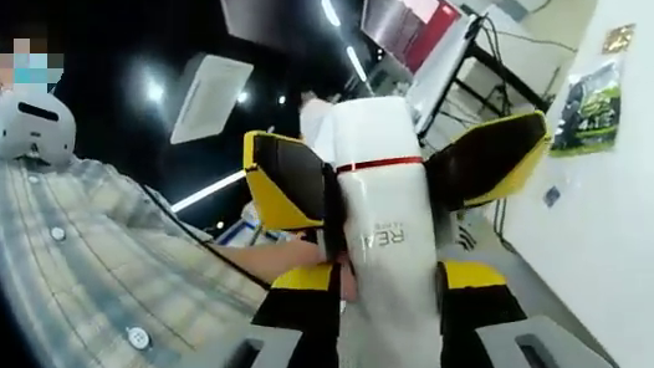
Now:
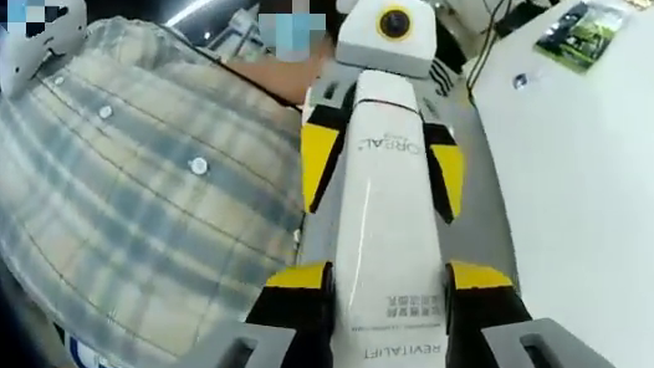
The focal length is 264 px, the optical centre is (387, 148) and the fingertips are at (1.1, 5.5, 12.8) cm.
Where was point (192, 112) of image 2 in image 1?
[148, 275]
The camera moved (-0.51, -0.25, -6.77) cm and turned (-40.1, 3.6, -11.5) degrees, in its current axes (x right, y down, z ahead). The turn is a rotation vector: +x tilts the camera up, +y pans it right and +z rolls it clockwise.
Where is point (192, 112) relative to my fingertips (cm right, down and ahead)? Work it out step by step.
Same point in image 1: (148, 275)
Lens distortion: too large to triangulate
Estimated depth ≈ 18.5 cm
Right of the camera ≈ -17.3 cm
Down from the camera ≈ -3.2 cm
Offset = (right, down, depth) - fingertips = (-17.3, -3.2, 18.5) - (1.1, 5.5, 12.8) = (-18.4, -8.7, 5.7) cm
Between the fingers? no
